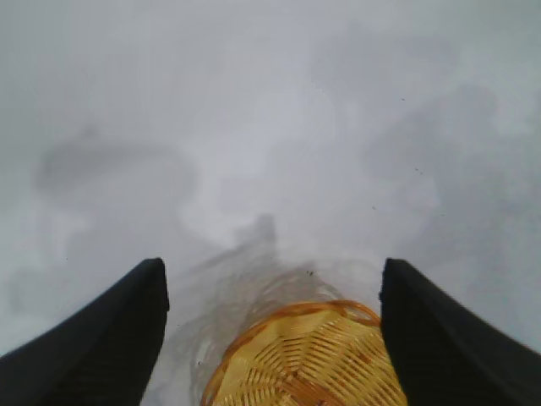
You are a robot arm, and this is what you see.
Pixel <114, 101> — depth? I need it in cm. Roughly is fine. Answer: 26
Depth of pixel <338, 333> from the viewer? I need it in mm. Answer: 241
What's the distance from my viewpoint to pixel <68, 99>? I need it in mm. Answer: 251
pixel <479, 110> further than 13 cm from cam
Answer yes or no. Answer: Yes
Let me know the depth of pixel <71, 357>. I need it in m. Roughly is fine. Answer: 0.07
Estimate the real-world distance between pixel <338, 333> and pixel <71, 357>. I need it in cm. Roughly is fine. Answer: 19
